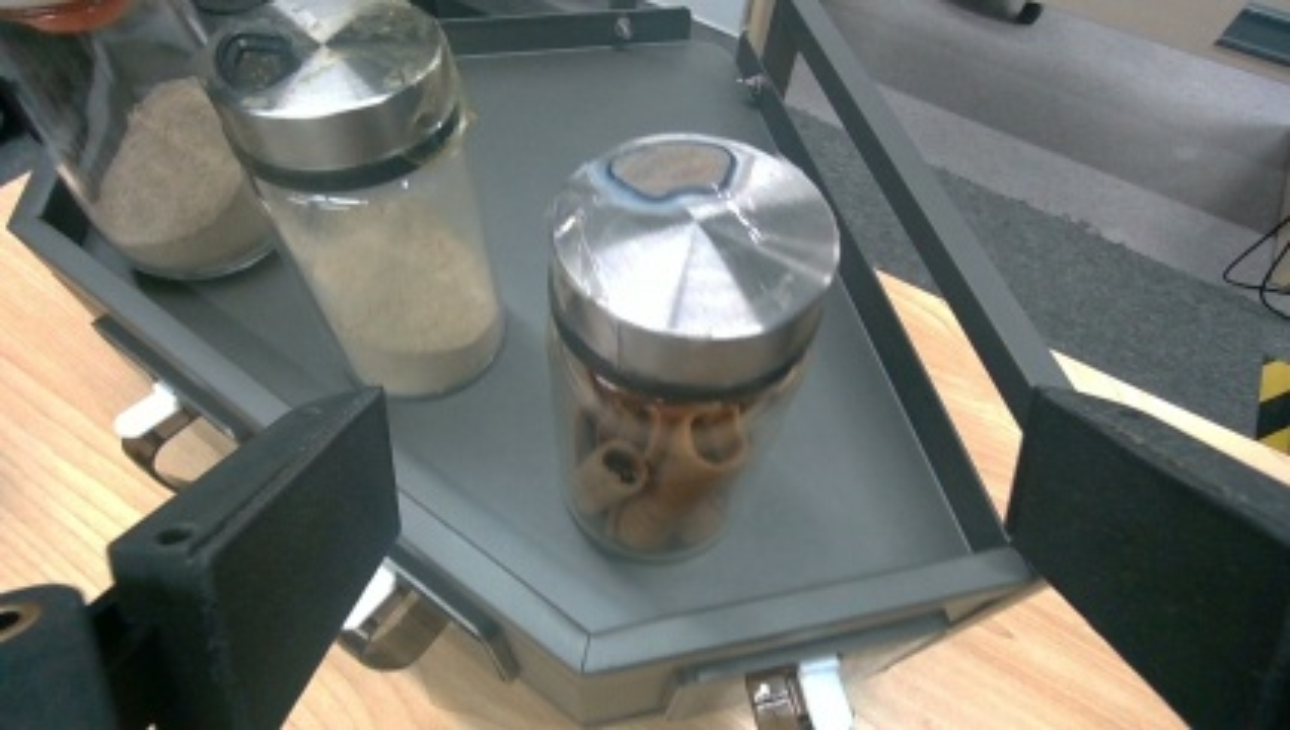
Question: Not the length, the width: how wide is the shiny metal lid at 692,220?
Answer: Approximately 50 mm.

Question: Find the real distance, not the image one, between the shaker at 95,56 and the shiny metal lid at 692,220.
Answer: Approximately 179 mm.

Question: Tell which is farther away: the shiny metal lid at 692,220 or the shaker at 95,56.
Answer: The shaker.

